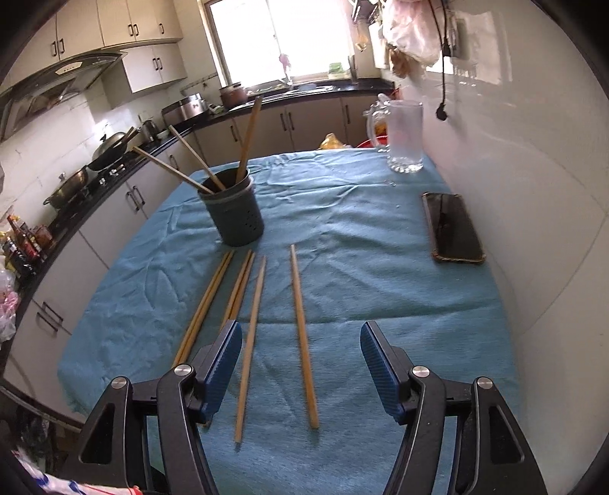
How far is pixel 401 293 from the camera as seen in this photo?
0.25m

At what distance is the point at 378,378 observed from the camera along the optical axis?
0.08 m

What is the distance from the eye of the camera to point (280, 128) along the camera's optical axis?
1371 mm

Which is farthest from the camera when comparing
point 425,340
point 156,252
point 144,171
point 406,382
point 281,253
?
point 144,171

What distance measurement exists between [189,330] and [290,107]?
57.55 inches

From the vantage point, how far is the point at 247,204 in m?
0.32

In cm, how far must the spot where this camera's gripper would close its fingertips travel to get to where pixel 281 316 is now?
13.4

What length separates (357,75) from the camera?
133.9 cm

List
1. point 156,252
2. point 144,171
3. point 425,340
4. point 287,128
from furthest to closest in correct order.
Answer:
point 287,128
point 144,171
point 156,252
point 425,340

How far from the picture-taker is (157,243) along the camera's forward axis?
1.383ft

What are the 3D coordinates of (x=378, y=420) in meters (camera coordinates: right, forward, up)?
(0.068, 0.162, -0.137)

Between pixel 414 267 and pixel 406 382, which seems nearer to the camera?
pixel 406 382

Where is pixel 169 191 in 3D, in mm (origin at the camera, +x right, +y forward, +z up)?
(-844, 1282, 462)

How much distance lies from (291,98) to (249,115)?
0.31m

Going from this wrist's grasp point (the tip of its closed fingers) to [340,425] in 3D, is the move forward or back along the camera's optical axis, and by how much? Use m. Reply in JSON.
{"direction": "forward", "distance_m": 0.037}

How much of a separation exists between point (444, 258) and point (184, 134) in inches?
68.54

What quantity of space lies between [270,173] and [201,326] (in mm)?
396

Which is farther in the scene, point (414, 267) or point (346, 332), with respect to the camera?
point (414, 267)

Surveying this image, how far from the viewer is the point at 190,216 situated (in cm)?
46.4

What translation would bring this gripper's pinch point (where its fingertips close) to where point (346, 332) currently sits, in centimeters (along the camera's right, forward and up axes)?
(4.6, 10.1, -3.4)

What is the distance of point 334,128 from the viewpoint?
1311mm

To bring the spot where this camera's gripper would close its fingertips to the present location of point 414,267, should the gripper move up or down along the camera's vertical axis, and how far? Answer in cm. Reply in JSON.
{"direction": "up", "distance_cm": 3.1}

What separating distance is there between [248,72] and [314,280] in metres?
2.21

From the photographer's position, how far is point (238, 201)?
0.31m

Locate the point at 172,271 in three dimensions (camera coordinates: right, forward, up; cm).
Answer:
(-21.3, 35.0, -1.3)

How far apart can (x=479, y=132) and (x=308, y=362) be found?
0.57 metres

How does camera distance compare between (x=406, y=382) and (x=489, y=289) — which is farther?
(x=489, y=289)
